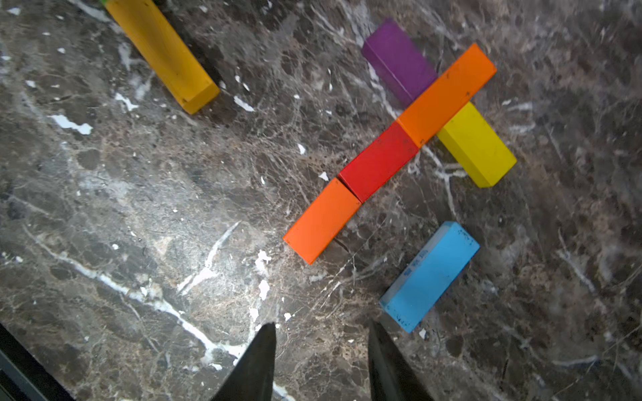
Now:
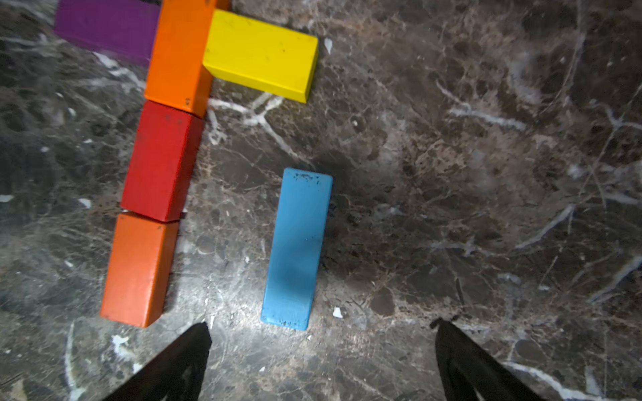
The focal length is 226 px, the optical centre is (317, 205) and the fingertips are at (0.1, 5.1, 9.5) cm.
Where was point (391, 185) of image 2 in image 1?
[500, 272]
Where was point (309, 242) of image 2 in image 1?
[444, 278]
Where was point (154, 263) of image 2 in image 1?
[340, 225]
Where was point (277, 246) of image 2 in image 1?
[423, 268]
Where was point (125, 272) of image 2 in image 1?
[316, 218]
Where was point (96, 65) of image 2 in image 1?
[364, 71]
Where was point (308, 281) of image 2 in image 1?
[429, 302]
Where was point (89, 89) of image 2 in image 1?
[350, 81]
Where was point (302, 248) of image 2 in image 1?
[438, 279]
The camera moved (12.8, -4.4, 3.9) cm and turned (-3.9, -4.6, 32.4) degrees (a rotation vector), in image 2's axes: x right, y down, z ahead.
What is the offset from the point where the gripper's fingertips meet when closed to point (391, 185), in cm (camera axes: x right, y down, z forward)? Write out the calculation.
Match in image 1: (500, 272)
Lens distortion: small
Corrected for the turn = (500, 272) rotated by (3.9, 4.6, -32.4) degrees = (535, 140)
Parallax in x = 535 - 391 = 144 px
Pixels from centre = 535 - 317 = 218 px
Depth = (focal length × move right - pixels from centre × move ahead) / parallax = (226 × 12.8 - 218 × 3.9) / 144 = (2892.8 - 850.2) / 144 = 2042.6 / 144 = 14.2 cm
Right of the camera = (x - centre x) × depth / focal length = (391 - 317) × 14.2 / 226 = 4.6 cm
Down from the camera = (y - centre y) × depth / focal length = (185 - 205) × 14.2 / 226 = -1.3 cm
Offset = (right, down, depth) - fingertips = (4.6, -1.3, 14.2) - (0.1, 5.1, 9.5) = (4.5, -6.4, 4.7) cm
If I closed now, would that point be between the fingertips? no
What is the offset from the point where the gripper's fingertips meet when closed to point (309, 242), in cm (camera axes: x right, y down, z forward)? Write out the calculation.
Match in image 1: (444, 278)
Lens distortion: small
Corrected for the turn = (444, 278) rotated by (3.9, 4.6, -32.4) degrees = (483, 178)
Parallax in x = 483 - 309 = 174 px
Pixels from centre = 483 - 317 = 166 px
Depth = (focal length × move right - pixels from centre × move ahead) / parallax = (226 × 12.8 - 166 × 3.9) / 174 = (2892.8 - 647.4) / 174 = 2245.4 / 174 = 12.9 cm
Right of the camera = (x - centre x) × depth / focal length = (309 - 317) × 12.9 / 226 = -0.5 cm
Down from the camera = (y - centre y) × depth / focal length = (242 - 205) × 12.9 / 226 = 2.1 cm
Offset = (right, down, depth) - fingertips = (-0.5, 2.1, 12.9) - (0.1, 5.1, 9.5) = (-0.6, -3.0, 3.4) cm
If I closed now, would that point be between the fingertips? no
